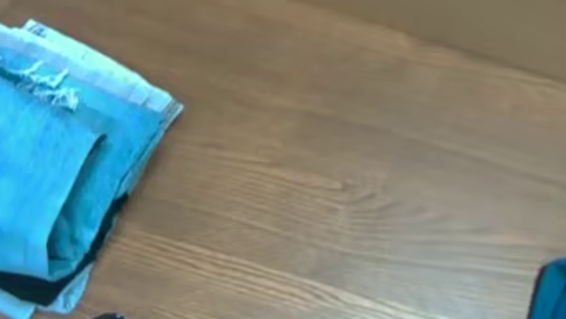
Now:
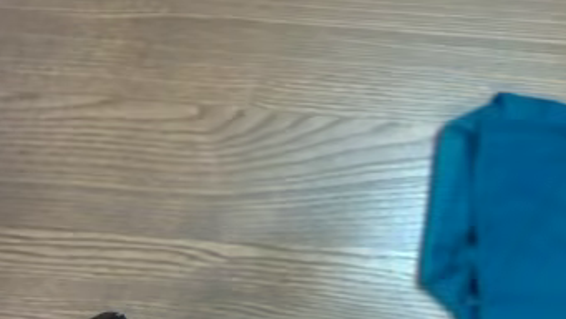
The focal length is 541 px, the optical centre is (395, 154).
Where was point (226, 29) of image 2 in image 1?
[372, 133]
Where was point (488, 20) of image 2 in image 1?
[564, 169]
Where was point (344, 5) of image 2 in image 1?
[460, 136]
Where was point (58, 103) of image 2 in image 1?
[238, 157]
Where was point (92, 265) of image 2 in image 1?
[237, 284]
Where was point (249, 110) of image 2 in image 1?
[380, 194]
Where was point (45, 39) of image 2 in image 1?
[238, 110]
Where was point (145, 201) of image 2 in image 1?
[288, 244]
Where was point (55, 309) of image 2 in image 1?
[200, 314]
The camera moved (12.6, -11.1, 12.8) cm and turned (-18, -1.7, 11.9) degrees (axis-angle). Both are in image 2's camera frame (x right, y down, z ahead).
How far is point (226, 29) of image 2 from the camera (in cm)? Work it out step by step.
Same point in image 1: (372, 133)
Lens distortion: small
With the camera's turn undone = (372, 133) rotated by (18, 1.7, -11.9) degrees = (365, -40)
Shift in x = 365 − 226 = 139 px
Pixels from centre = 365 − 395 = -30 px
Depth = (focal length × move right − pixels from centre × move ahead) ÷ shift = (541 × 12.6 − (-30) × 12.8) ÷ 139 = (6816.6 − (-384)) ÷ 139 = 7200.6 ÷ 139 = 51.8 cm
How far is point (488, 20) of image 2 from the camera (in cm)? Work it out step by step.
Same point in image 1: (564, 169)
Lens distortion: small
With the camera's turn undone = (564, 169) rotated by (18, 1.7, -11.9) degrees = (572, -45)
Shift in x = 572 − 488 = 84 px
Pixels from centre = 572 − 395 = 177 px
Depth = (focal length × move right − pixels from centre × move ahead) ÷ shift = (541 × 12.6 − 177 × 12.8) ÷ 84 = (6816.6 − 2265.6) ÷ 84 = 4551 ÷ 84 = 54.2 cm
